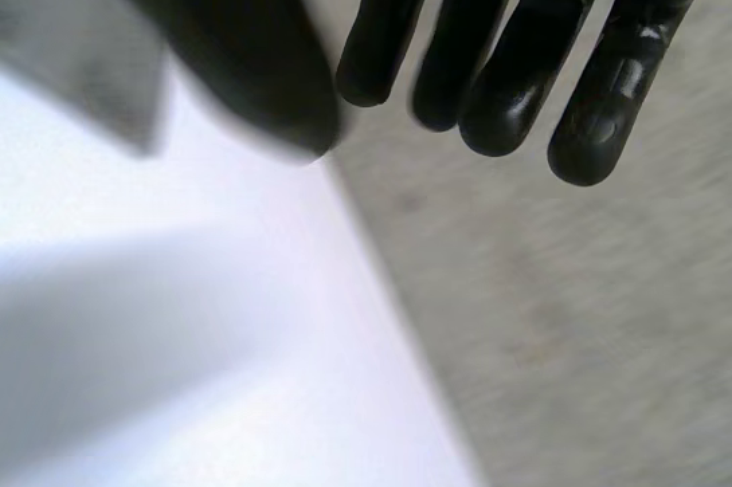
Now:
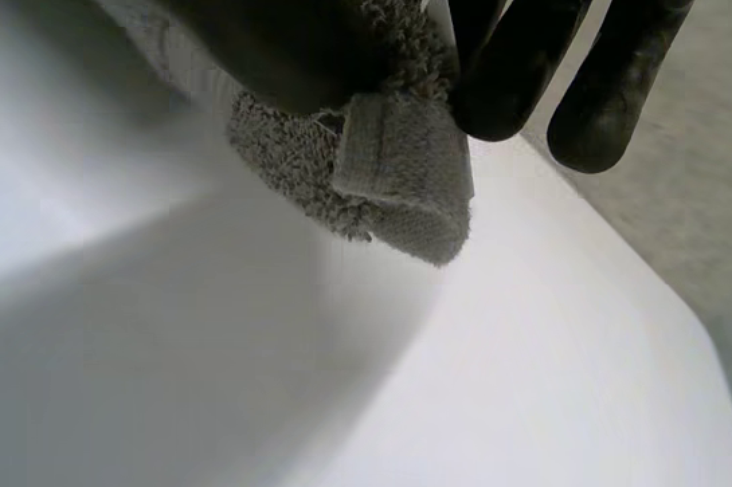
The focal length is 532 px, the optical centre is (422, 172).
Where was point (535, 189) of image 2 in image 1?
[390, 398]
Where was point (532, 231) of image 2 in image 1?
[360, 460]
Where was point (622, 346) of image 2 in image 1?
out of view
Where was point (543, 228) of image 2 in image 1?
[377, 455]
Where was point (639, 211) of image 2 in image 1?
[497, 440]
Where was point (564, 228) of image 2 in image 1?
[404, 453]
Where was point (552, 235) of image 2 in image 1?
[384, 464]
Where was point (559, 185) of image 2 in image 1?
[424, 391]
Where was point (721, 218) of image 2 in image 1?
[573, 476]
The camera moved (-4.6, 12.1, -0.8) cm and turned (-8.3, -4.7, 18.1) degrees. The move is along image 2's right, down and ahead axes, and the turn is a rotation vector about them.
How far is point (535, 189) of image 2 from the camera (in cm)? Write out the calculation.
Match in image 1: (390, 398)
Lens distortion: small
Without the rotation = (390, 398) rotated by (8.3, 4.7, -18.1) degrees = (490, 306)
Parallax in y = 306 - 189 = 117 px
Pixels from centre = 306 - 172 = 134 px
Depth = (focal length * move down - pixels from centre * move ahead) / parallax = (532 * 12.1 - 134 * (-0.8)) / 117 = (6437.2 - (-107.2)) / 117 = 6544.4 / 117 = 55.9 cm
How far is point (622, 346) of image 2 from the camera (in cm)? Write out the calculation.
Match in image 1: out of view, so can't triangulate
Depth by eye ~ 42.3 cm
